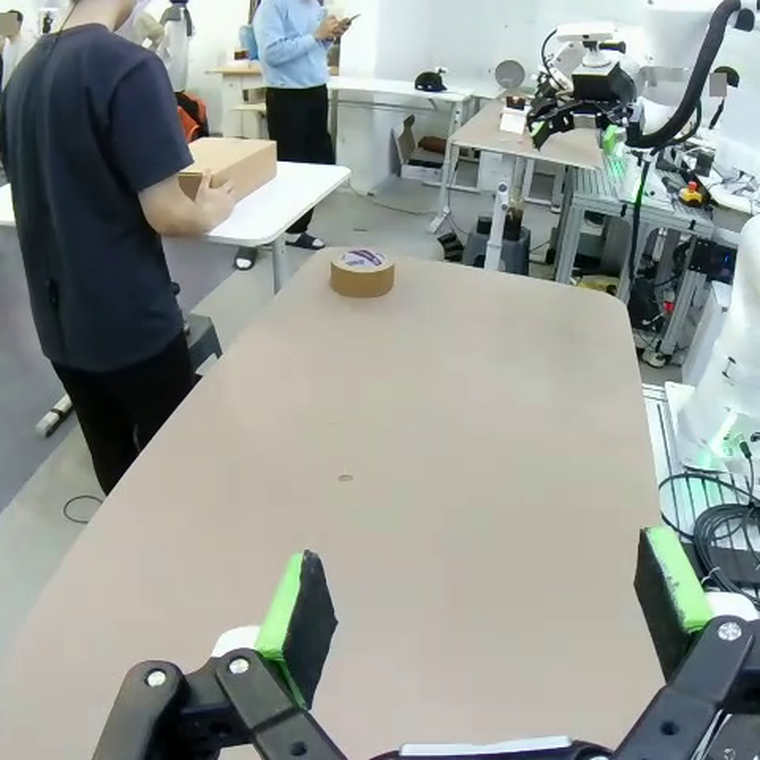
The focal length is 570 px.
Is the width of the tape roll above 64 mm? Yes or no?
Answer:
yes
